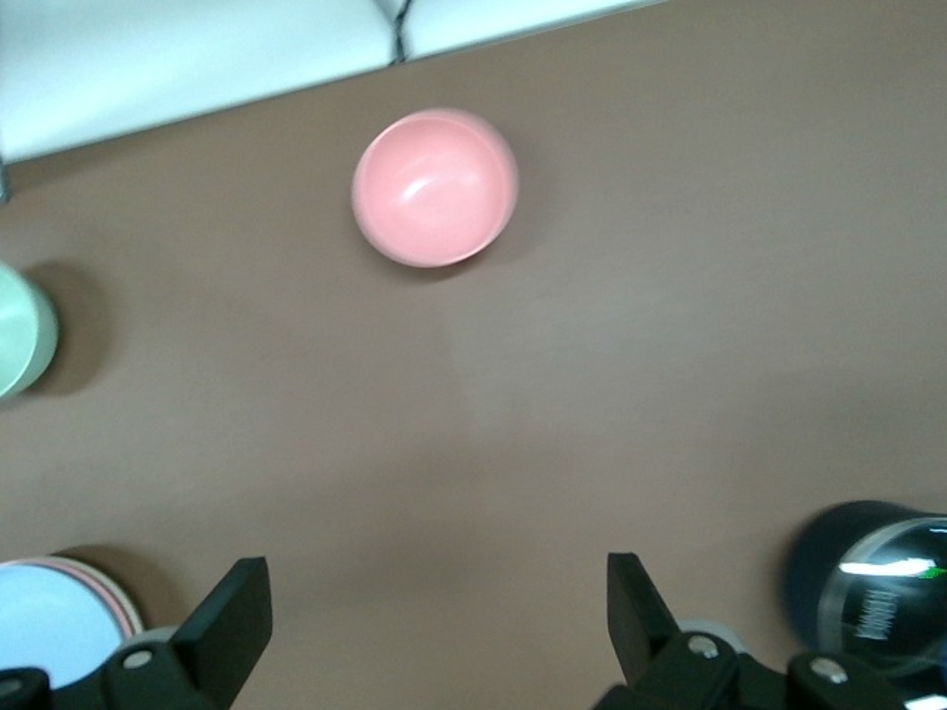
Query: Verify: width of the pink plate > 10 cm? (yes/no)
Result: yes
